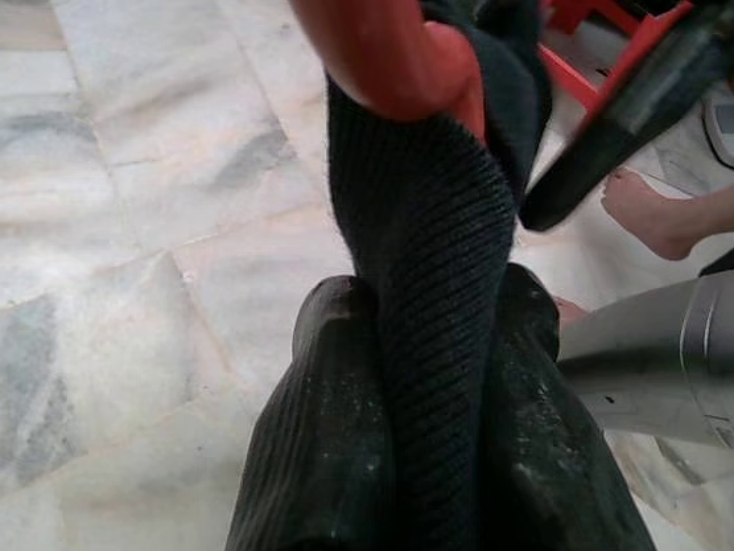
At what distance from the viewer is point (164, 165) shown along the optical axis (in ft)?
2.966

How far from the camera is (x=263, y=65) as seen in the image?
107.0 centimetres

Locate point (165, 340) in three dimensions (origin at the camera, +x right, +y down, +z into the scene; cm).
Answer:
(-29.1, 9.3, 76.7)

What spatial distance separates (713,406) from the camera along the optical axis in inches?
11.65

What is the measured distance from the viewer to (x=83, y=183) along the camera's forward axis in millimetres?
856

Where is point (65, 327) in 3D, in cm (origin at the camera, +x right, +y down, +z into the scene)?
(-42.5, 7.2, 74.5)

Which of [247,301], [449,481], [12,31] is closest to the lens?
[449,481]

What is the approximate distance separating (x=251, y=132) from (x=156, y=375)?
47.8 cm

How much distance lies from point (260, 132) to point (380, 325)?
0.983m

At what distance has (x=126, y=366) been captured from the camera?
737 millimetres

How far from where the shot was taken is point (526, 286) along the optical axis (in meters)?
0.072

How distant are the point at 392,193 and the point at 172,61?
43.47 inches

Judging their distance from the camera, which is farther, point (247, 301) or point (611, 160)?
point (247, 301)

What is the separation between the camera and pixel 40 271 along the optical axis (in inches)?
30.48

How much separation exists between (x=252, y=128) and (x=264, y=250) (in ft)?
0.861

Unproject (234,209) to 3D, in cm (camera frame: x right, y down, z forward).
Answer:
(-22.4, -11.2, 89.6)

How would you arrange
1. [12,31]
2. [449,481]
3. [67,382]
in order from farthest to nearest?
1. [12,31]
2. [67,382]
3. [449,481]

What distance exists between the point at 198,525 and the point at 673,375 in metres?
0.590

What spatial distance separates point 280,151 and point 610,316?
0.746m

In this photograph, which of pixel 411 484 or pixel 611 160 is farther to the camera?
pixel 611 160

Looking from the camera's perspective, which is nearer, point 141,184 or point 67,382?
point 67,382

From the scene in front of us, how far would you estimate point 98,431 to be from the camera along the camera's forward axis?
0.693m

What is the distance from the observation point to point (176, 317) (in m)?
0.785
